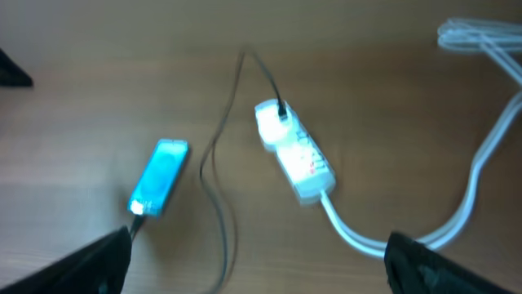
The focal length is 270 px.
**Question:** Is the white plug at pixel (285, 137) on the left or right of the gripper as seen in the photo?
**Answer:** right

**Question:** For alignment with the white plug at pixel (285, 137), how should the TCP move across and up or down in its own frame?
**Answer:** 4.3 centimeters to the right, then 9.9 centimeters down

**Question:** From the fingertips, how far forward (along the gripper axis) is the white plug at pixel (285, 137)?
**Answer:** 33.7 centimeters

